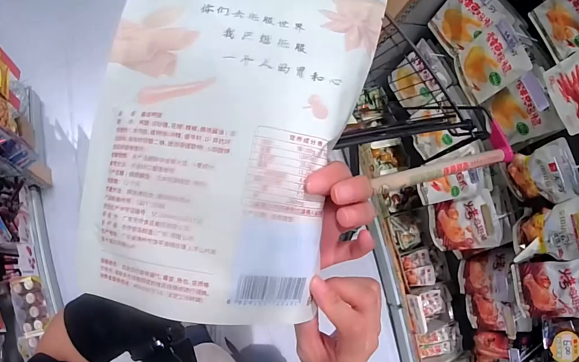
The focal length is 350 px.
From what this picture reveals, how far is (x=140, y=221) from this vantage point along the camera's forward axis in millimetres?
193

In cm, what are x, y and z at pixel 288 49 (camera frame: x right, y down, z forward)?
(0.0, -8.1, 20.4)

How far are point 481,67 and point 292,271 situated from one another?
92.8 cm

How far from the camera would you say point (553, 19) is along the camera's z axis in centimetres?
65.3

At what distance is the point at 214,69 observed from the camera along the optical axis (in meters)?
0.196

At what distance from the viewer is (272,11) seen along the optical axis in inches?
8.17

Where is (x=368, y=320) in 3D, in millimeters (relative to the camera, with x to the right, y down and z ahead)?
(53, 91, 216)

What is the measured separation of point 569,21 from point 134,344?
1.092m

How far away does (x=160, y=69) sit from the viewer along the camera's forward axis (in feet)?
0.640

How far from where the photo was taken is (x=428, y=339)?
4.138 feet

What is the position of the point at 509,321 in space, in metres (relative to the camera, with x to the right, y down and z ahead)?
(0.638, 0.364, 0.799)

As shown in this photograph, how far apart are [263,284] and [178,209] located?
67 millimetres

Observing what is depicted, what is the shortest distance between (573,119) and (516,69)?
221 millimetres

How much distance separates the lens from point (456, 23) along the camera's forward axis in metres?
0.896

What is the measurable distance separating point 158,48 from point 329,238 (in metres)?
0.169

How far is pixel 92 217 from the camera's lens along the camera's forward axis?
197mm

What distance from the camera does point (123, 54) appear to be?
19.8 centimetres
